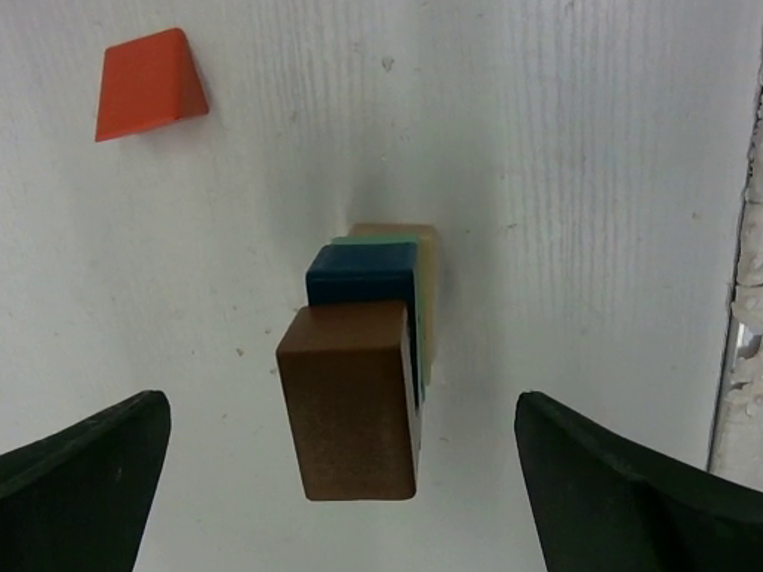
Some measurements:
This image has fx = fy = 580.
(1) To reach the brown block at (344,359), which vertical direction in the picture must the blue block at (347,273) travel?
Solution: down
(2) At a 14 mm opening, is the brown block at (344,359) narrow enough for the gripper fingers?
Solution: no
